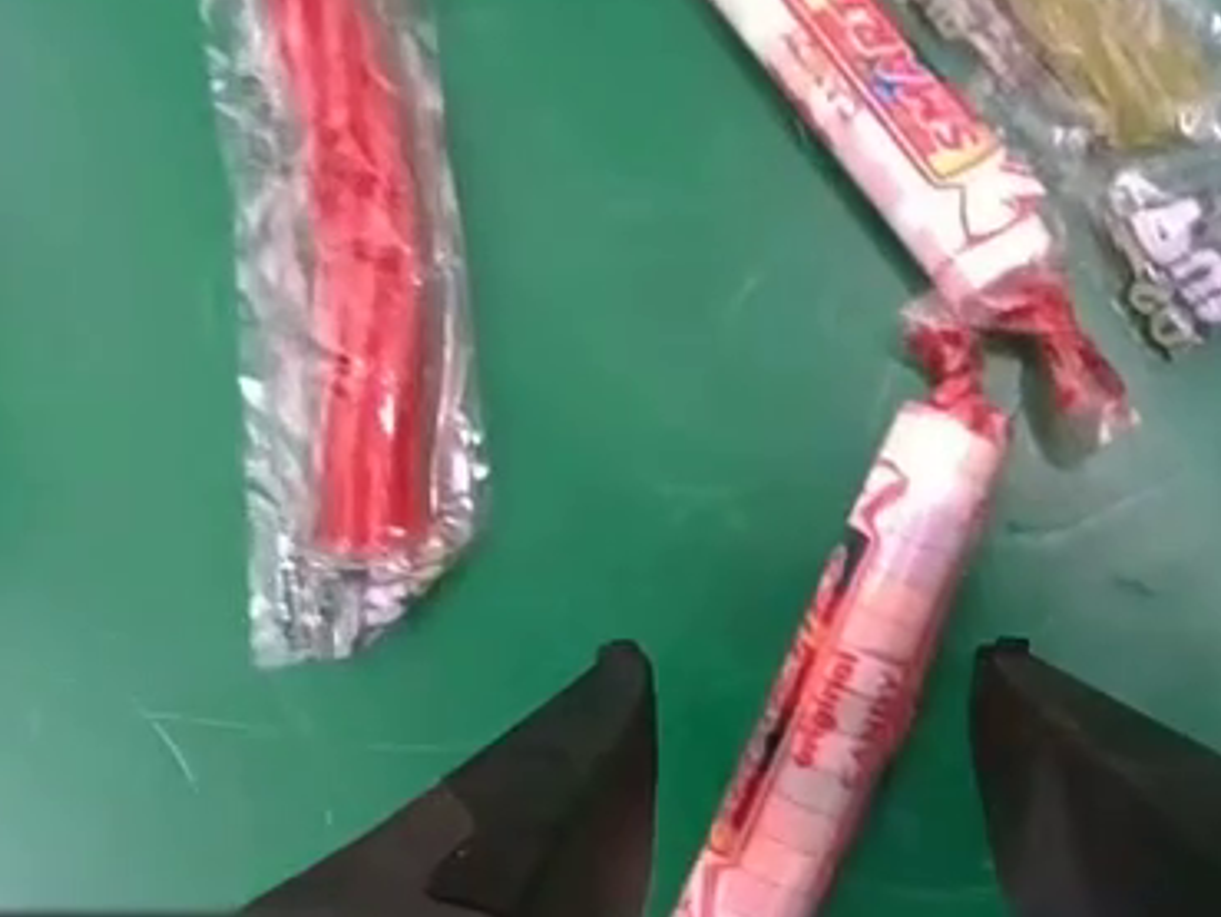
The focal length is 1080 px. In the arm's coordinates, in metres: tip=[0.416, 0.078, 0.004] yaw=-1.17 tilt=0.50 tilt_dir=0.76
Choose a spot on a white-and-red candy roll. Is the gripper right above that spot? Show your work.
White-and-red candy roll: pixel (848, 686)
Where the gripper would land: (819, 691)
Offset right in the image ≈ 0.004 m
Offset up in the image ≈ 0.001 m
Image right, in the arm's axes = (cos(yaw), sin(yaw)) = (cos(-1.17), sin(-1.17)) = (0.390, -0.921)
Image up, in the arm's axes = (-sin(yaw), cos(yaw)) = (0.921, 0.390)
Move = offset right × image right + offset up × image up = 0.004 × (0.390, -0.921) + 0.001 × (0.921, 0.390) = (0.002, -0.003) m
Goal = tip + move = (0.416, 0.078) + (0.002, -0.003) = (0.418, 0.075) m
Distance to move = √(0.002² + (-0.003)²) = 0.004 m
Lined up (within 0.02 m)? 0.004 < 0.02, so yes
